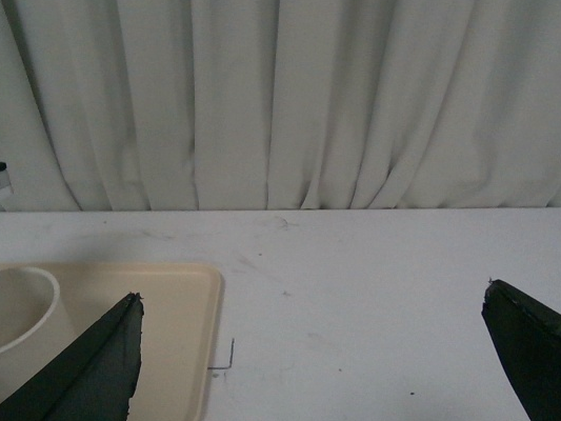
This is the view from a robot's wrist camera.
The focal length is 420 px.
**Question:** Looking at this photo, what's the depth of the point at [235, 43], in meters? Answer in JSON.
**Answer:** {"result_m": 0.467}

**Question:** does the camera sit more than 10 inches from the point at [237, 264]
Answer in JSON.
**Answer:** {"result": true}

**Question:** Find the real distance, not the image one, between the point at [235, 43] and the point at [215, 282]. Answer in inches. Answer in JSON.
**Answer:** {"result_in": 10.8}

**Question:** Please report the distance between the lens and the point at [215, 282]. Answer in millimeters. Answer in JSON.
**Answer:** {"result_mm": 490}

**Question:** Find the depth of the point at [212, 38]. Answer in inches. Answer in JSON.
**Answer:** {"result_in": 18.0}

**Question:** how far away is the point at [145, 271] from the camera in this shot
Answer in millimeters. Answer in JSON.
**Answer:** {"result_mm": 506}

